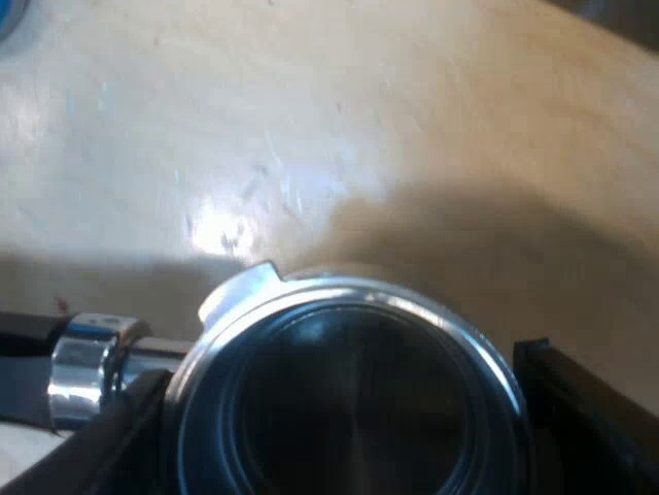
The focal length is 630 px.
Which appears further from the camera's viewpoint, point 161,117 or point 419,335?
point 161,117

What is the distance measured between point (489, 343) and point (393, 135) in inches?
2.69

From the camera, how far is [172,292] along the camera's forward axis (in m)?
0.168

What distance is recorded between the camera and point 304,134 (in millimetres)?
154

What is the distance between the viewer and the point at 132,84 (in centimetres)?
15.8

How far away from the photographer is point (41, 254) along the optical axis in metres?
0.171

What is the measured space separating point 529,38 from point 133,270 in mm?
114

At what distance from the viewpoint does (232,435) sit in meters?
0.115

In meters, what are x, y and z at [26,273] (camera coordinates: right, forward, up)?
(-0.085, 0.173, -0.004)

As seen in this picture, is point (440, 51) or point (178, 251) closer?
point (440, 51)

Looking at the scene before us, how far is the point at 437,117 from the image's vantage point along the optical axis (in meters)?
0.148

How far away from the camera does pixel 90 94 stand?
0.160m

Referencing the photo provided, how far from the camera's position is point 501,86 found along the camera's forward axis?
0.475 ft

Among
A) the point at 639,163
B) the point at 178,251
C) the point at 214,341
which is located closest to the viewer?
the point at 214,341

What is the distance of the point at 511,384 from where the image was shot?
0.321 ft

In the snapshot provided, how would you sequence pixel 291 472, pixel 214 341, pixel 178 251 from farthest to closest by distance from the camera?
pixel 178 251
pixel 291 472
pixel 214 341

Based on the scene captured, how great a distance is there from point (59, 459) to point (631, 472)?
0.237 ft

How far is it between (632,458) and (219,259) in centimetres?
11.3

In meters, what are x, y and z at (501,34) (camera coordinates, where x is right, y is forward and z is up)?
(0.037, 0.142, 0.050)

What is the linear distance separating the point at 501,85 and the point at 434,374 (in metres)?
0.071

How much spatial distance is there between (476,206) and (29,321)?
103 millimetres

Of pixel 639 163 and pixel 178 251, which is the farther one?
pixel 178 251

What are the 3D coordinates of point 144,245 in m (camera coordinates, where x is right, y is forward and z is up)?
(-0.051, 0.166, 0.003)
